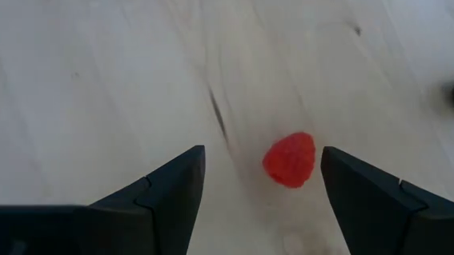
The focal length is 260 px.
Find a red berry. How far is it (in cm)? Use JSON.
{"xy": [289, 159], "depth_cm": 12.4}
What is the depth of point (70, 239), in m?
0.035
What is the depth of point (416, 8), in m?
0.145
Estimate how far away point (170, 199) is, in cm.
6.8
